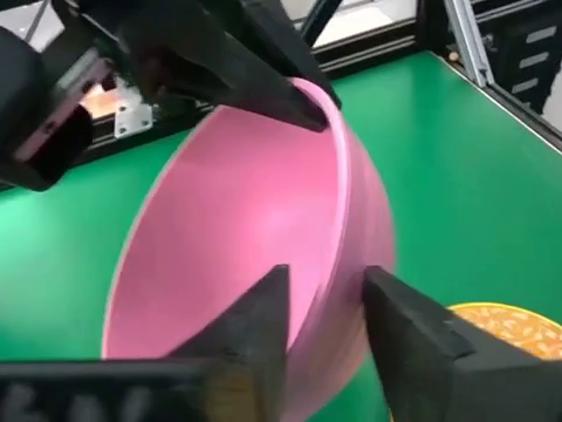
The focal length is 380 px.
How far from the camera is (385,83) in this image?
49.5 cm

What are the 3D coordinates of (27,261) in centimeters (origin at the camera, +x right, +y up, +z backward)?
(-26.8, -5.4, -40.5)

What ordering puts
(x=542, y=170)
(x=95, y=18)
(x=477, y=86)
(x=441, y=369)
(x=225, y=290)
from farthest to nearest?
(x=477, y=86), (x=542, y=170), (x=225, y=290), (x=95, y=18), (x=441, y=369)

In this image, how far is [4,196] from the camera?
48.6 centimetres

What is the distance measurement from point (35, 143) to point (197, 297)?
97 mm

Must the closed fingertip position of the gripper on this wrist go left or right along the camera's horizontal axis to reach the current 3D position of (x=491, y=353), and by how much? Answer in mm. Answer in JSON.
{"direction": "right", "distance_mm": 19}

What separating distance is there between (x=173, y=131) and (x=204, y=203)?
1.115 ft

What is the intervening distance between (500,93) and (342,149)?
433 millimetres

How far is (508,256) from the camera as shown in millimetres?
305

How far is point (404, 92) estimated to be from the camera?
1.562ft

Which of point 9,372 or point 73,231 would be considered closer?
point 9,372

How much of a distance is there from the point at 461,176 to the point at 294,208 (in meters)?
0.25

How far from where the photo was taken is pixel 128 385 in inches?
1.40

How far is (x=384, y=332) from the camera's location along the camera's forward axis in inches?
3.33

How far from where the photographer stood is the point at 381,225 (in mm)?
121

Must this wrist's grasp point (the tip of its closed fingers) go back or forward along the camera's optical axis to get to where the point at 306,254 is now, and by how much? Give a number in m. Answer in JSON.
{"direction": "forward", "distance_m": 0.064}

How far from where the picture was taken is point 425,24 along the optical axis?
0.51 meters

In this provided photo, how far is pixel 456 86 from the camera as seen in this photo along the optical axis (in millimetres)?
466

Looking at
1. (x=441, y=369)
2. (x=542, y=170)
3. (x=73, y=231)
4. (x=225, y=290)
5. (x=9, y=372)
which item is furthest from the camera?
(x=73, y=231)

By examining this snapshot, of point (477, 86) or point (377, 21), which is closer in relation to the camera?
point (477, 86)

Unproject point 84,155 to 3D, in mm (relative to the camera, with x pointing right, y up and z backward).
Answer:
(-254, 72, -497)

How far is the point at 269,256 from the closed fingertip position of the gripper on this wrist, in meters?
0.08

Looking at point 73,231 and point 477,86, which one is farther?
point 477,86

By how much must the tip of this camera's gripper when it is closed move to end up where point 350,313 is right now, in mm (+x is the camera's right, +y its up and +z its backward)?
(6, -8, 5)

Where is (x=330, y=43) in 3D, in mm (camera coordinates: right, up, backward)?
(73, 245, -555)

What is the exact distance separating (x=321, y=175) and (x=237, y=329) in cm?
11.2
